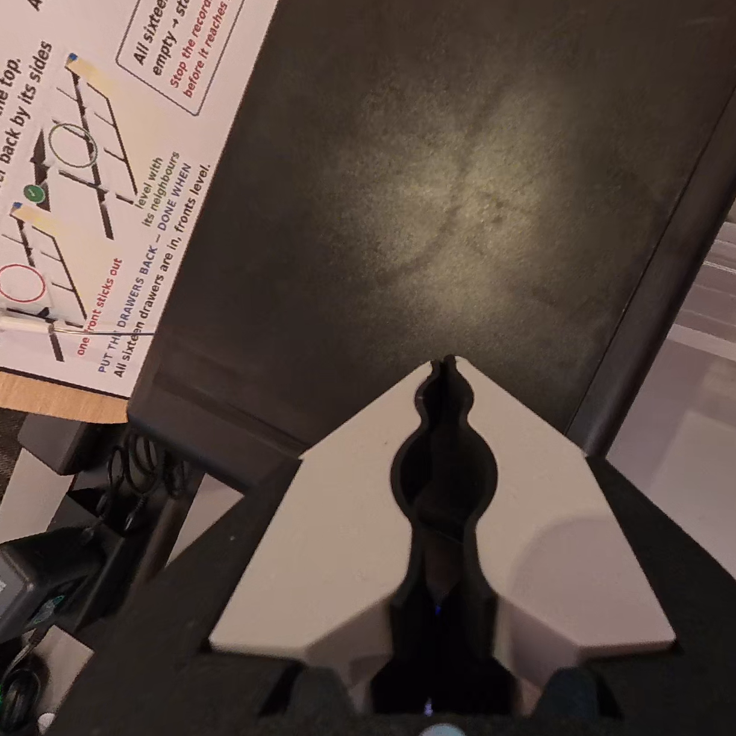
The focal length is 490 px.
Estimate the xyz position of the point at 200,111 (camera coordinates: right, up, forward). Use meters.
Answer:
(-0.074, 0.118, 0.260)

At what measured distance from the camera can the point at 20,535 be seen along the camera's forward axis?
0.510 metres

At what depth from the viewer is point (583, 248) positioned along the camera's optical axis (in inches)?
5.51

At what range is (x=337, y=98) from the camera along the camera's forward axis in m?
0.174

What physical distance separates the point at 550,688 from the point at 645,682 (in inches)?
0.48

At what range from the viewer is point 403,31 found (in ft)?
0.547

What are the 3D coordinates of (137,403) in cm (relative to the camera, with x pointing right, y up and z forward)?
(-8.2, -1.5, 19.8)

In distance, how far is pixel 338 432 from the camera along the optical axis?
0.106 meters

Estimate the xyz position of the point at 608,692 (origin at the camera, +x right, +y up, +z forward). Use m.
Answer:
(0.029, -0.040, 0.051)

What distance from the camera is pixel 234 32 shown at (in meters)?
0.258

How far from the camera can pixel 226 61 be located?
260 mm

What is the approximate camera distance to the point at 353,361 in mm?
165

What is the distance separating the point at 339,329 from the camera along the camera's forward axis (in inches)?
6.61

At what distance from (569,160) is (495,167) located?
22 millimetres

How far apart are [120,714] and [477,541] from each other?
50mm
